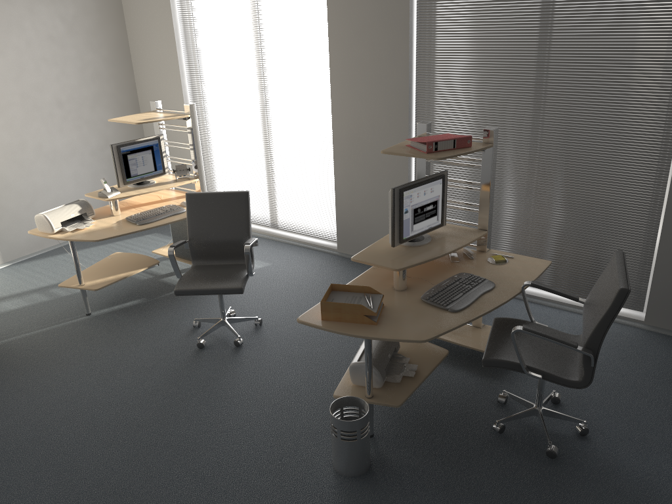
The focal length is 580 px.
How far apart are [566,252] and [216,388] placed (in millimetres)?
2851

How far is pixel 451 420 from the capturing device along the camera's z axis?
348 centimetres

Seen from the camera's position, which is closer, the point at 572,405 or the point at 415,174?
the point at 572,405

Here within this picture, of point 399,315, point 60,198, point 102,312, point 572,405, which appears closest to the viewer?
point 399,315

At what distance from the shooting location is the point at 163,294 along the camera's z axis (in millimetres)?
5205

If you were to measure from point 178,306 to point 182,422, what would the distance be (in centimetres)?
158

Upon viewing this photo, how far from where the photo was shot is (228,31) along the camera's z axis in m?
5.80

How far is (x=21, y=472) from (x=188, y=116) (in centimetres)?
313

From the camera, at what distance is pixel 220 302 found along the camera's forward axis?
4425 millimetres

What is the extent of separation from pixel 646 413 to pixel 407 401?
1.41 metres

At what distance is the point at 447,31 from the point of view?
4.52 meters

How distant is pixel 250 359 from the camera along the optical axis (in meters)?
4.17

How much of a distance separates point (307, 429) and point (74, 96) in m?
4.67

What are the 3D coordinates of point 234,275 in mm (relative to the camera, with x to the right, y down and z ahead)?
(-735, 169, 4218)

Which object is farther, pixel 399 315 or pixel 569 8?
pixel 569 8

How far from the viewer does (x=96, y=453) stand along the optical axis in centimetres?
334

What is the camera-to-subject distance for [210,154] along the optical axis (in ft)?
21.5

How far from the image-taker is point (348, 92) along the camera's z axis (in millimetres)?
5152

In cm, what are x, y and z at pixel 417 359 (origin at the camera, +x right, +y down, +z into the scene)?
(51, 66, 360)

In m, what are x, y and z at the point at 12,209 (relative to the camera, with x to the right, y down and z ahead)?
(-3.29, -0.44, 5.91)

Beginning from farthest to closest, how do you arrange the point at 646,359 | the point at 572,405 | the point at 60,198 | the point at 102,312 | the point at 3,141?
the point at 60,198, the point at 3,141, the point at 102,312, the point at 646,359, the point at 572,405

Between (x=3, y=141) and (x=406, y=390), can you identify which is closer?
(x=406, y=390)

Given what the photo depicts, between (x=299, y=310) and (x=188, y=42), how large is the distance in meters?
3.27
